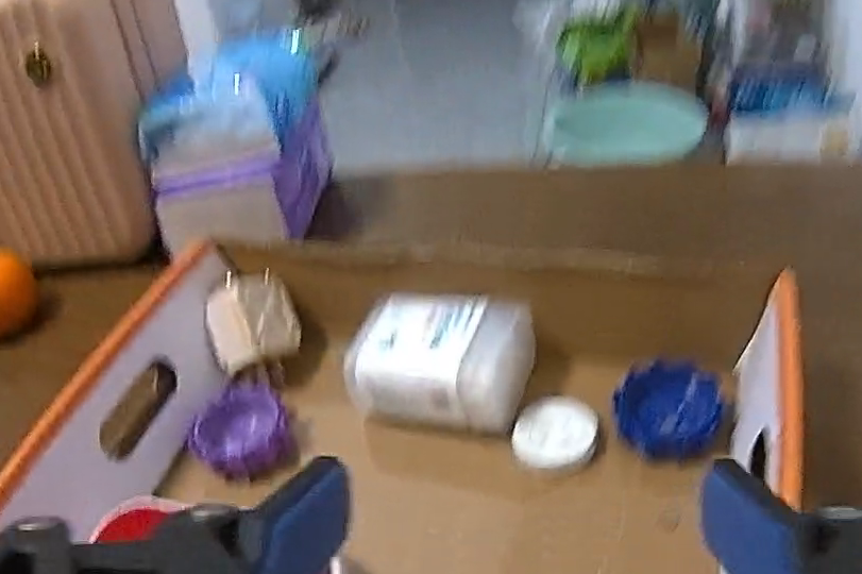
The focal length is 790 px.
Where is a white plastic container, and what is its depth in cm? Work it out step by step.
Pixel: (440, 358)
Edges: (348, 347), (532, 372)
Size in pixels = sqrt((532 - 348)^2 + (372 - 347)^2) = 186 px
Actual size: about 9.4 cm
Depth = focal length * actual size / size in pixels = 790 * 9.4 / 186 = 39.9 cm
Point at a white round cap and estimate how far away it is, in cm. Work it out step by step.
Pixel: (555, 434)
Edges: (510, 434), (604, 434)
Size in pixels = 604 - 510 = 94 px
Actual size: about 4.5 cm
Depth = focal length * actual size / size in pixels = 790 * 4.5 / 94 = 37.8 cm
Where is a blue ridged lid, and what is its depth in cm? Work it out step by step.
Pixel: (673, 407)
Edges: (612, 410), (728, 410)
Size in pixels = 728 - 612 = 116 px
Actual size: about 5.6 cm
Depth = focal length * actual size / size in pixels = 790 * 5.6 / 116 = 38.1 cm
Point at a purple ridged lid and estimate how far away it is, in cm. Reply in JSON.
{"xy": [243, 427], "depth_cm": 38.6}
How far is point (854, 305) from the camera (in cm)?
45.4
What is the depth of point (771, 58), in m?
1.937
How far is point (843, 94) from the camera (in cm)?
175.1
